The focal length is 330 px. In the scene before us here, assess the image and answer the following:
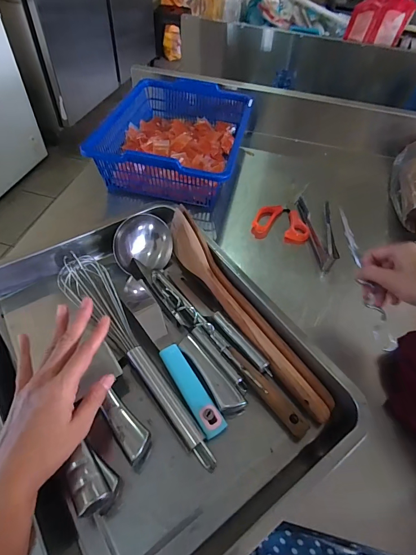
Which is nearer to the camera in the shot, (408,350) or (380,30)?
(408,350)

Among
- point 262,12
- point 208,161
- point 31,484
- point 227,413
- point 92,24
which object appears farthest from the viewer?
point 92,24

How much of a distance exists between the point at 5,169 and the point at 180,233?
1.674 metres

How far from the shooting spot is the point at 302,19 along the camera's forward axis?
1.055m

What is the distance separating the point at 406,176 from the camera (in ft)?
2.109

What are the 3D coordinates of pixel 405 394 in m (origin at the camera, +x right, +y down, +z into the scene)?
(0.243, 0.144, 0.401)

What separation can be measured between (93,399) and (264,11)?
4.263 ft

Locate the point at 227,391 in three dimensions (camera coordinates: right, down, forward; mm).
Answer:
(24, 138, 395)

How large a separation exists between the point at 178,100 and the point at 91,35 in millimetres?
1696

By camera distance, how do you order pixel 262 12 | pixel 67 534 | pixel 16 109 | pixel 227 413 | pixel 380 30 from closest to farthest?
pixel 67 534 < pixel 227 413 < pixel 380 30 < pixel 262 12 < pixel 16 109

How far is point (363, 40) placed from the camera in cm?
101.1

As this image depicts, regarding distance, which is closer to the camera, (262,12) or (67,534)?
(67,534)

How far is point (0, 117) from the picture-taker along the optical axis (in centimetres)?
164.0

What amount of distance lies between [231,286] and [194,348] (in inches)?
4.05

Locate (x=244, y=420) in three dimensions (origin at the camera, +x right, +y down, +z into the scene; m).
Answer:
(0.043, 0.170, 0.388)

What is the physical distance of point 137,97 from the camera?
76.7 cm

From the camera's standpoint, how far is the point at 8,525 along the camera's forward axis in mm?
258

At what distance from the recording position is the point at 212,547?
0.317 m

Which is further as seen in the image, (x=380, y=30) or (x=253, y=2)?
(x=253, y=2)

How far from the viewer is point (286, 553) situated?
0.563 metres

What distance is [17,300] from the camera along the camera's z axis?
18.30 inches

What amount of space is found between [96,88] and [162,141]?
1852 mm
